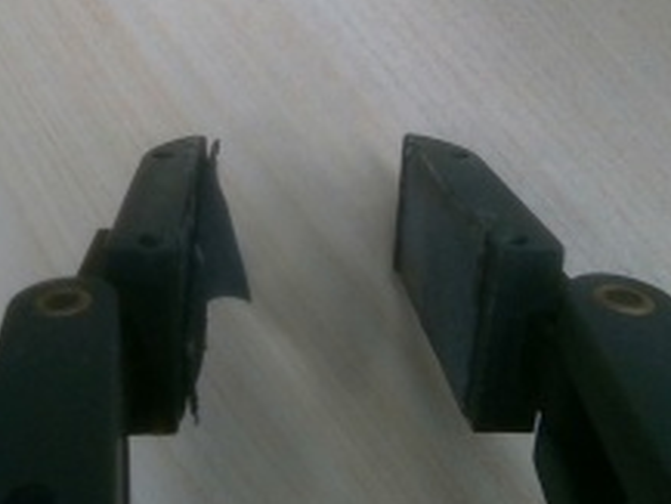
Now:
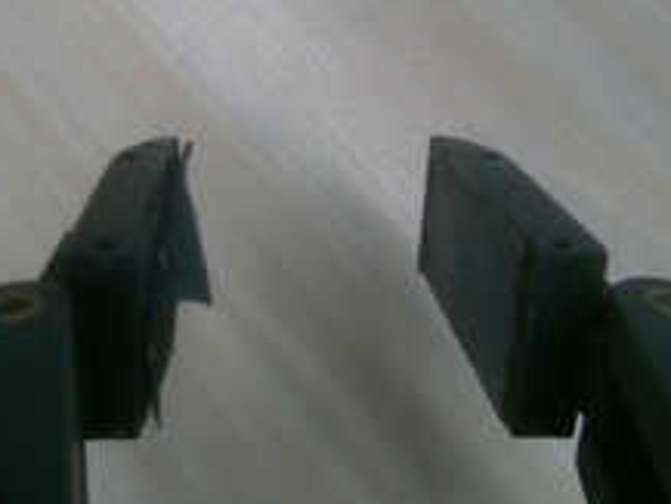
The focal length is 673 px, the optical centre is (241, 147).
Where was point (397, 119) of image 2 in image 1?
[506, 32]
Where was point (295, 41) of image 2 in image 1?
out of view
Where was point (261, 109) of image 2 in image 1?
[353, 14]
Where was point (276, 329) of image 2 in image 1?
[358, 253]
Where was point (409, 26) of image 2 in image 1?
out of view
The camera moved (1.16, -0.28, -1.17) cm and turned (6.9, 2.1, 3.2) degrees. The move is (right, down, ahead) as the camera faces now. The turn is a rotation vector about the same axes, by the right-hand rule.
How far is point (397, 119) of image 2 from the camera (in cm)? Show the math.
In image 1: (506, 32)
Lens distortion: small
With the camera's turn undone = (506, 32) rotated by (-6.9, -2.1, -3.2) degrees = (470, 102)
Shift in x = 470 - 397 = 73 px
Pixels from centre = 470 - 241 = 229 px
Depth = (focal length · move right - pixels from centre · move ahead) / shift = (673 · 1.16 - 229 · (-1.17)) / 73 = (780.68 - (-267.93)) / 73 = 1048.61 / 73 = 14.4 cm
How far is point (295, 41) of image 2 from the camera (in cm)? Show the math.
In image 1: out of view, so can't triangulate
Depth ≈ 14.7 cm
